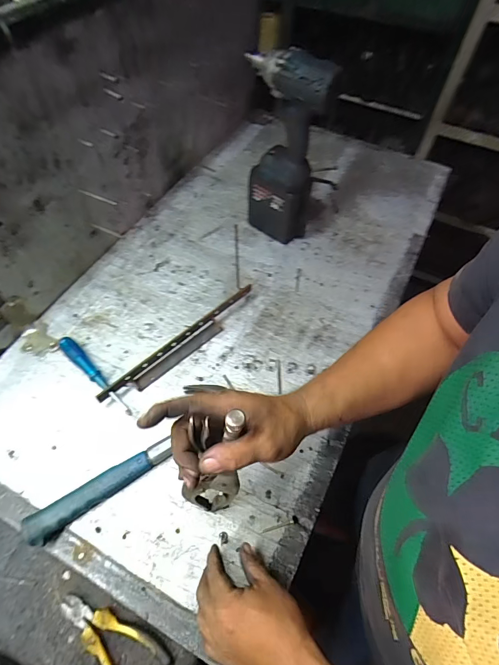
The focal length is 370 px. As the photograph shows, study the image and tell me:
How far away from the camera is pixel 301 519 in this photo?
0.528 m

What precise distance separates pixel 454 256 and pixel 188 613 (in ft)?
5.862

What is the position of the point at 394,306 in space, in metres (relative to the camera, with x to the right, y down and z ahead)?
(0.292, -0.053, 0.751)

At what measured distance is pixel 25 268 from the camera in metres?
0.609

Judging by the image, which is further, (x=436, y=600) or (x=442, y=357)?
(x=442, y=357)

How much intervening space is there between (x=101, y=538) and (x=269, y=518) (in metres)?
0.231

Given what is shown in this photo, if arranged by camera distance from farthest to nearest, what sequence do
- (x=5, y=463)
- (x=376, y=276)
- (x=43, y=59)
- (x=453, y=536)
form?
1. (x=376, y=276)
2. (x=5, y=463)
3. (x=43, y=59)
4. (x=453, y=536)

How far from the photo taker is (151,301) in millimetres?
719

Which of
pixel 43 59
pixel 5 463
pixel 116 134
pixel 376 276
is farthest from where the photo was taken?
pixel 376 276

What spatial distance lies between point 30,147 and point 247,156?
62.1 centimetres

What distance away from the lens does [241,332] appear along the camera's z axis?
0.692 meters

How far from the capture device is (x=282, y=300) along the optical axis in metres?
0.737

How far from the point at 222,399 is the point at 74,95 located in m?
0.501

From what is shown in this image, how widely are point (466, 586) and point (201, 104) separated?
93.4 cm

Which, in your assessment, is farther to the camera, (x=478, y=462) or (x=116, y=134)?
(x=116, y=134)

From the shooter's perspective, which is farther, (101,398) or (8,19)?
(101,398)

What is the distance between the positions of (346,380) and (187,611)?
35.8 centimetres

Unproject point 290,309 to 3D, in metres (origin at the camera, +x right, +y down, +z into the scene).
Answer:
(0.080, -0.046, 0.726)

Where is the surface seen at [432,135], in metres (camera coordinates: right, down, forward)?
(0.722, -0.775, 1.466)

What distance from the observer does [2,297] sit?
593mm

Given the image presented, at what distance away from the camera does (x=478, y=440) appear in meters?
0.261

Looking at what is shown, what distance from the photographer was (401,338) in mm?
430

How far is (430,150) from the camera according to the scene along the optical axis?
1.503 meters
